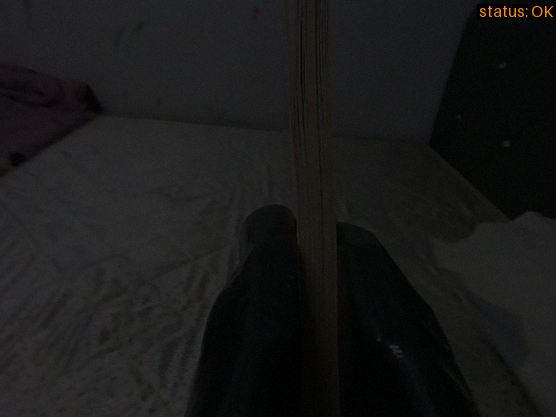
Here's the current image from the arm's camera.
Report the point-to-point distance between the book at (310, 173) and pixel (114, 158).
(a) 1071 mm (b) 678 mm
a
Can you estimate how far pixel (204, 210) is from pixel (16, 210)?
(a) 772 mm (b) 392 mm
b
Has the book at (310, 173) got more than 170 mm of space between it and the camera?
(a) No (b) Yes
a
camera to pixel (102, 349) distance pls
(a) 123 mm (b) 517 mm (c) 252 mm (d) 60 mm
b
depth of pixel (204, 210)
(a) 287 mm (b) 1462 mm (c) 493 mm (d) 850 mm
d
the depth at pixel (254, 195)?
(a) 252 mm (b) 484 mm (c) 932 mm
c
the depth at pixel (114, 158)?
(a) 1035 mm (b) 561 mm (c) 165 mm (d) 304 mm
a
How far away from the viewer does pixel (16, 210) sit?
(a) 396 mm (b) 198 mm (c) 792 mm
c
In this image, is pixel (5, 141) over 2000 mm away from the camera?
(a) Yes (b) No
b
